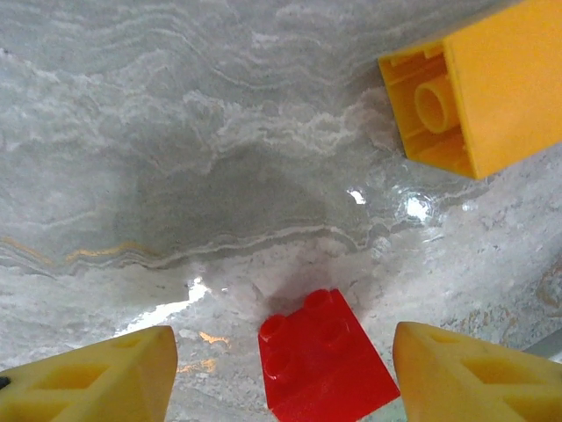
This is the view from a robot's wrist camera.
Q1. If this photo were flipped left to right, which half would the orange-yellow block @ 492,88 appear in, right or left?
A: right B: left
A1. B

Q2. If you read the image row by row starting at the bottom edge, which of the small red brick @ 323,359 or the orange-yellow block @ 492,88 comes up first?
A: the small red brick B: the orange-yellow block
A2. A

Q3. Seen from the wrist camera, should the robot steer its gripper right or left to retreat from the orange-yellow block @ 492,88?
A: right B: left
A3. B

